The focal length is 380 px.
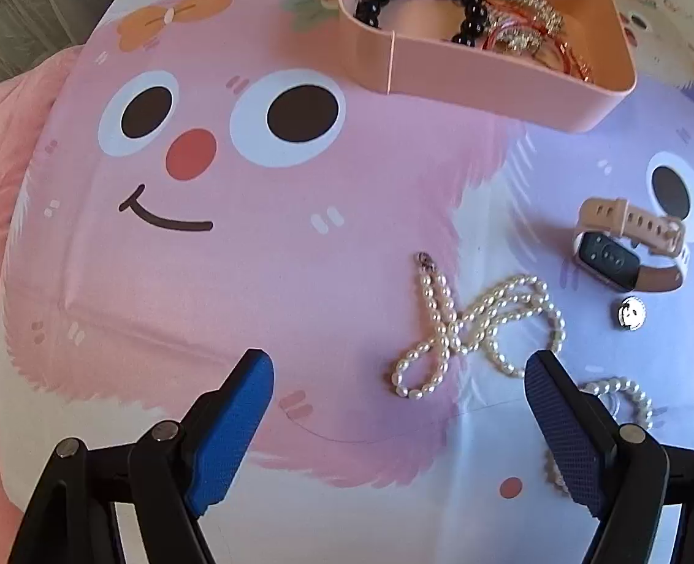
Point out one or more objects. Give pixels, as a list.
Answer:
- black bead bracelet (428, 2)

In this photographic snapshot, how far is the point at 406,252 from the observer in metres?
0.185

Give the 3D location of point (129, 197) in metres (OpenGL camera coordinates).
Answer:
(-0.136, 0.049, -0.201)

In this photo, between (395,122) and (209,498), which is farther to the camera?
(395,122)

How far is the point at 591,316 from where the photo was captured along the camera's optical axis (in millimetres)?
173

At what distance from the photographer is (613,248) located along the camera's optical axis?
0.169 meters

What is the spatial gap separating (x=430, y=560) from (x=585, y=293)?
16.9cm

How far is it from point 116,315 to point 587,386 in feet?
0.868

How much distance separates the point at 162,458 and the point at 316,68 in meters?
0.219

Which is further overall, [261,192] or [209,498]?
[261,192]

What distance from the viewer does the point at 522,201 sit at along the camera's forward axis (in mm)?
185

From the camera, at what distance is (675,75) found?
0.195m

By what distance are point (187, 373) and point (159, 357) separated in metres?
0.020

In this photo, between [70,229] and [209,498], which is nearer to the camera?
[209,498]

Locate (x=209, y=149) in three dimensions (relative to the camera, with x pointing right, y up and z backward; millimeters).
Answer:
(-82, 76, -201)

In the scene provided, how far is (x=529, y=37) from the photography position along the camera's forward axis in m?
0.187

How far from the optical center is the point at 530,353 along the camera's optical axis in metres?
0.173

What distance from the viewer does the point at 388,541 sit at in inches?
6.39
